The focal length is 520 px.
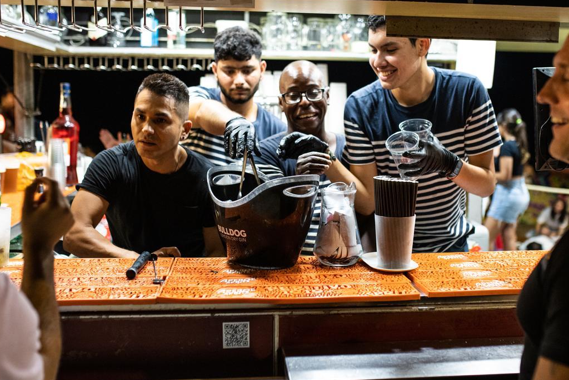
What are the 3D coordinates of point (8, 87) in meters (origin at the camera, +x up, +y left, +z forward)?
(0.84, 2.28, 4.27)

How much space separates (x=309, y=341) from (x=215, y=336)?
0.24 meters

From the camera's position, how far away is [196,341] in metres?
1.30

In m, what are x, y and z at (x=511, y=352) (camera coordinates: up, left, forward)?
(-0.41, -0.58, 1.31)

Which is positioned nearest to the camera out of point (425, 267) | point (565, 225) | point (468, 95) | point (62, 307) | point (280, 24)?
point (62, 307)

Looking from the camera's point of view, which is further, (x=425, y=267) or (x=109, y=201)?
(x=109, y=201)

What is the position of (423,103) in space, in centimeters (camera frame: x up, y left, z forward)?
(35, -55, 204)

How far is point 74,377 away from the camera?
4.22 feet

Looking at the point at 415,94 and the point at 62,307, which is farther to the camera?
the point at 415,94

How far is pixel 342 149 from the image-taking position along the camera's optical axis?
2238 millimetres

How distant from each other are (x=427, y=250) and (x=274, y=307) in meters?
1.05

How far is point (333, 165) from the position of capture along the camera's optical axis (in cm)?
193

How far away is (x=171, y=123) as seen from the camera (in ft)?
6.48

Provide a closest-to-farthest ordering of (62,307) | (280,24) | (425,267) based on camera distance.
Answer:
(62,307) < (425,267) < (280,24)

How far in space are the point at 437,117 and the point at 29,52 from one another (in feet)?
11.3

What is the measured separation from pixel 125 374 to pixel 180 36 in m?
3.12

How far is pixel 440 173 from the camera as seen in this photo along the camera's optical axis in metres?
1.91

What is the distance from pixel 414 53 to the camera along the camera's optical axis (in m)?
1.97

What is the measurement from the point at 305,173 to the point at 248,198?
47 centimetres

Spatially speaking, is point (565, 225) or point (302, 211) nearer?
point (302, 211)

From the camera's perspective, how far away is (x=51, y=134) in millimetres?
3421

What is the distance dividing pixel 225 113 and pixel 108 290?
1.06 metres

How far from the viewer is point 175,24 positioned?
3.80 metres
